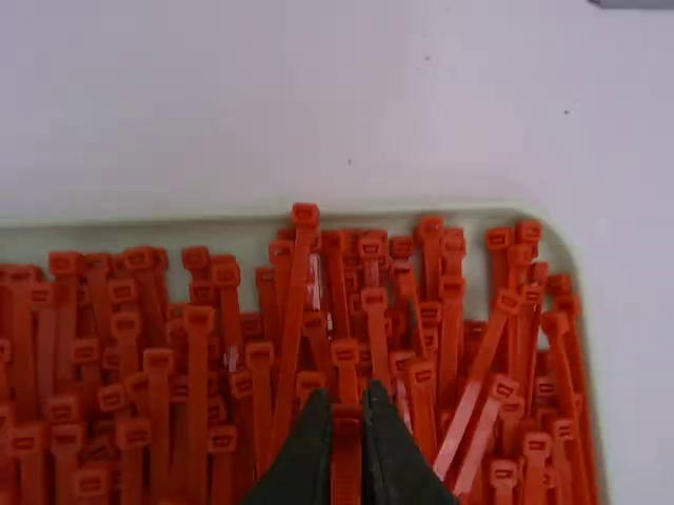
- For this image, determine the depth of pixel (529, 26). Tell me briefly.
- Relative to the camera, pixel (529, 26) sits at a depth of 0.20 metres.
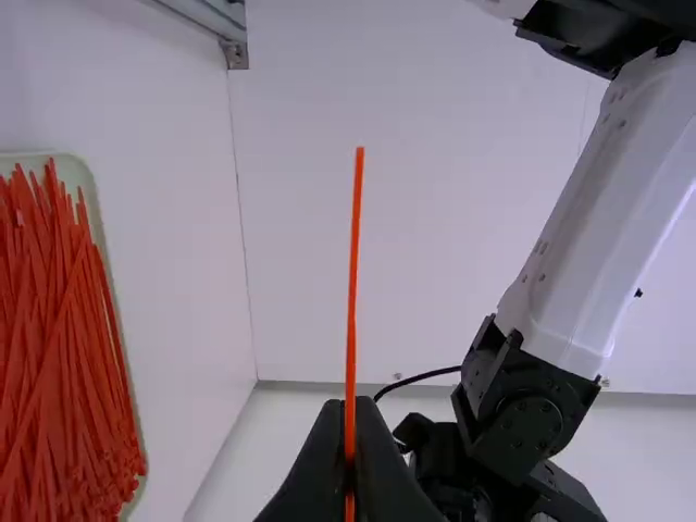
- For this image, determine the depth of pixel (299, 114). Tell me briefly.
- Relative to the camera, pixel (299, 114) sits at a depth of 0.74 metres.
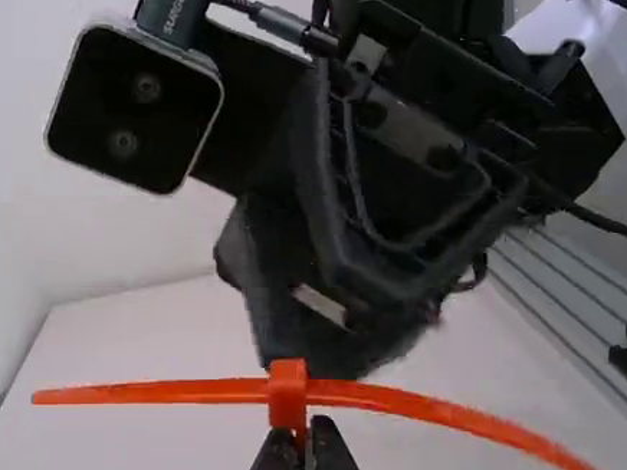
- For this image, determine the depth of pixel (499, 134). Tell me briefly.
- Relative to the camera, pixel (499, 134) sits at a depth of 0.15 metres.
